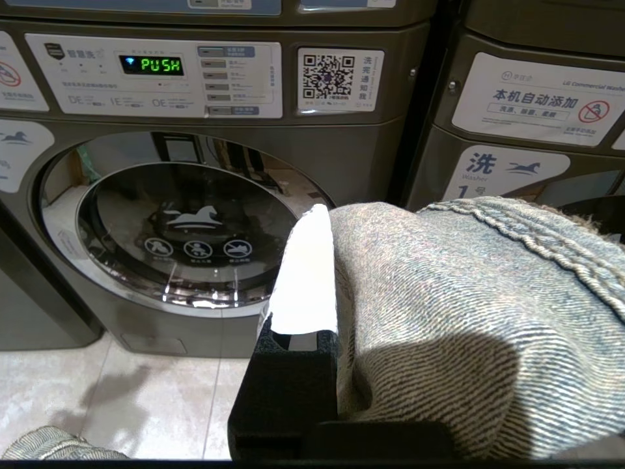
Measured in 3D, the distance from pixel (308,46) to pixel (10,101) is 0.384 metres.
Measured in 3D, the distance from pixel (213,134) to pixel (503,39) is 0.372 metres.
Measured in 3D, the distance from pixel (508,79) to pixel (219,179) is 0.423 metres.
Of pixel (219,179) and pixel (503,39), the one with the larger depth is pixel (219,179).
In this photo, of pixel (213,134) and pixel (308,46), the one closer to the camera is pixel (308,46).
